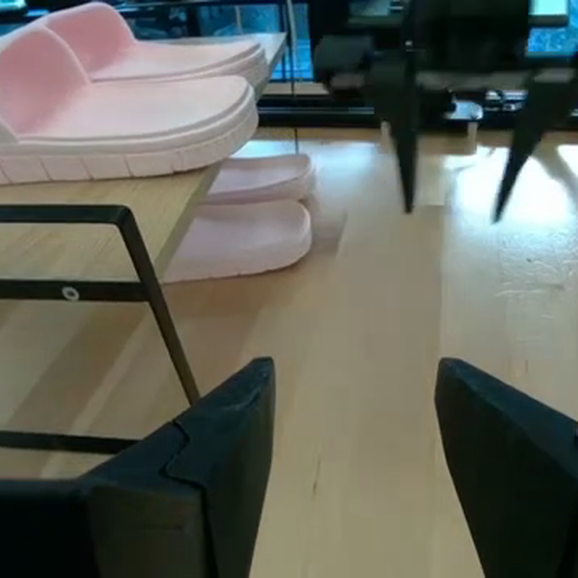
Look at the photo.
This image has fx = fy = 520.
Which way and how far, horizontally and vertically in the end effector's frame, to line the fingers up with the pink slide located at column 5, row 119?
Move the gripper 6.6 inches left and 1.9 inches up.
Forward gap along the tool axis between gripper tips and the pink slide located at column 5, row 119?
About 7.6 inches along the axis.
